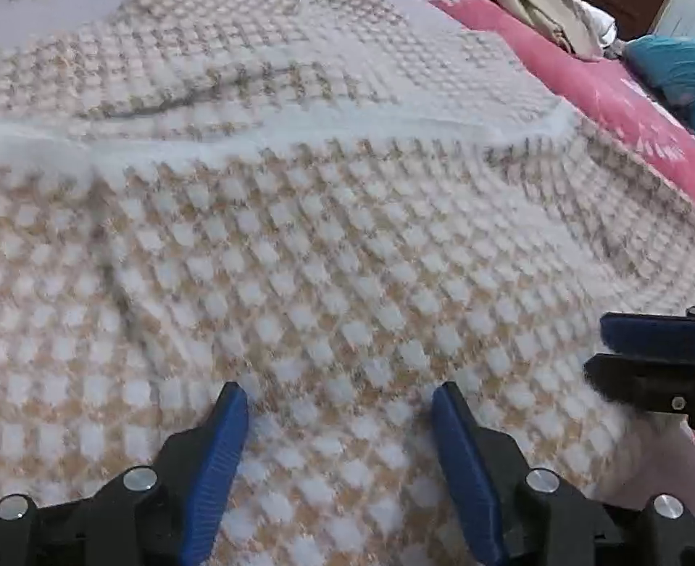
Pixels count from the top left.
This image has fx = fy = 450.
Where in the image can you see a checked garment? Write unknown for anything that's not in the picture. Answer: column 259, row 249
